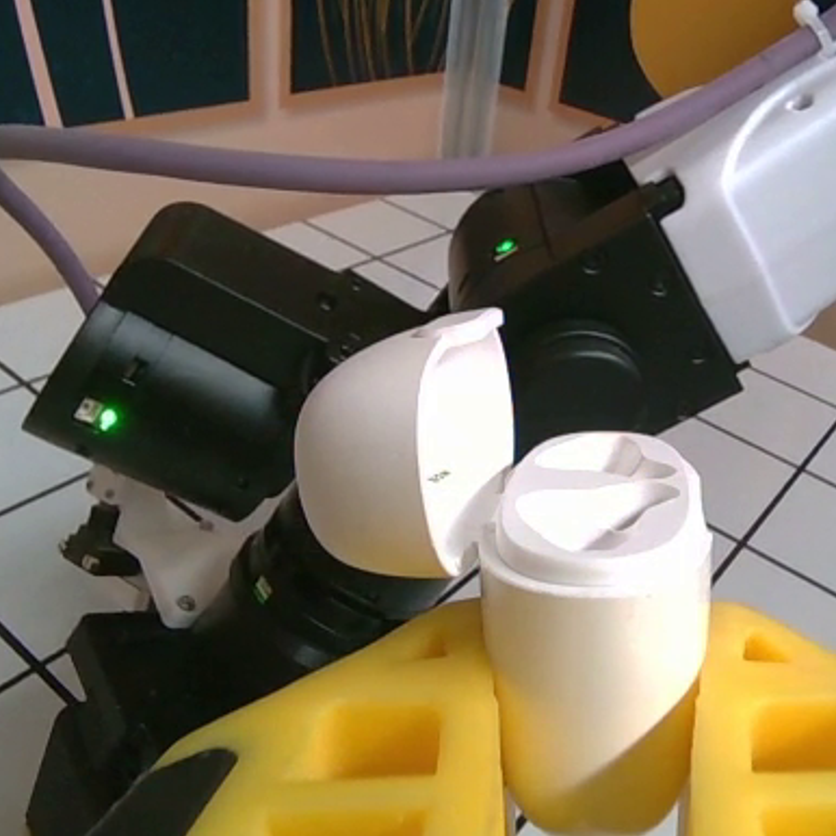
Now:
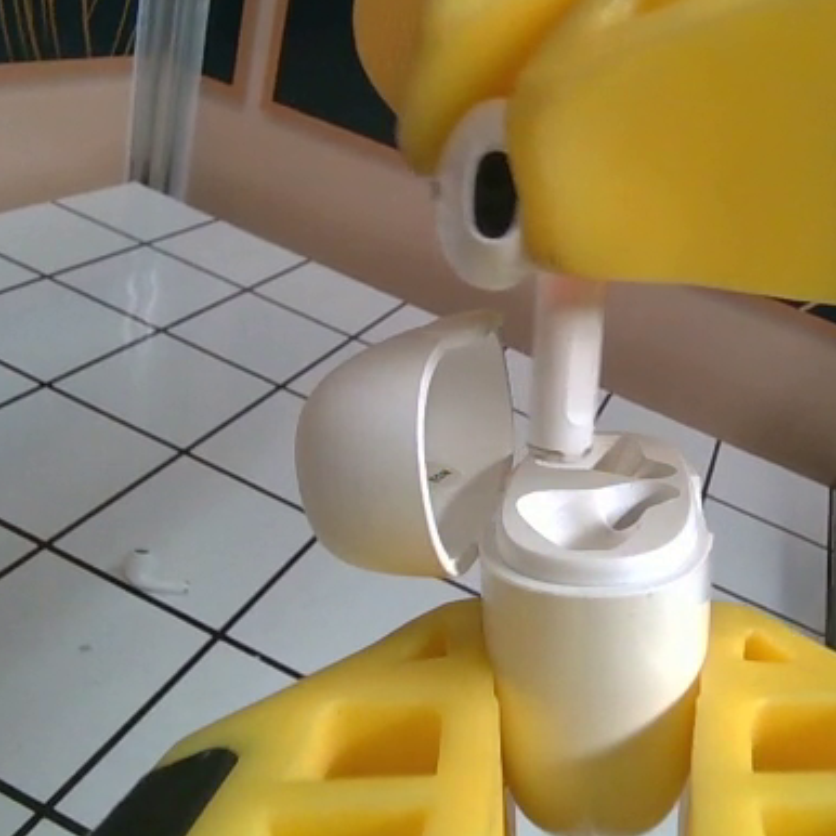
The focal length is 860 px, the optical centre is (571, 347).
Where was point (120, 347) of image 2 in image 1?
hidden
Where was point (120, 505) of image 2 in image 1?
hidden
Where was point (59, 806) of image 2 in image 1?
hidden
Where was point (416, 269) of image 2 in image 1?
hidden
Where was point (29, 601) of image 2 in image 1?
hidden
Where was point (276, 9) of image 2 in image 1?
[562, 19]
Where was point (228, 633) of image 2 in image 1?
hidden
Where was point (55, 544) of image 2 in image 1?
hidden
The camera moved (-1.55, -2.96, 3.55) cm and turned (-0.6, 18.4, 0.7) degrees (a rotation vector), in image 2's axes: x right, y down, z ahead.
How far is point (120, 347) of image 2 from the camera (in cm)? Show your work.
Match in image 1: hidden, so can't triangulate
Estimated depth ≈ 57.5 cm
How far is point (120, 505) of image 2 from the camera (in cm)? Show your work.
Match in image 1: hidden, so can't triangulate
Estimated depth ≈ 45.3 cm
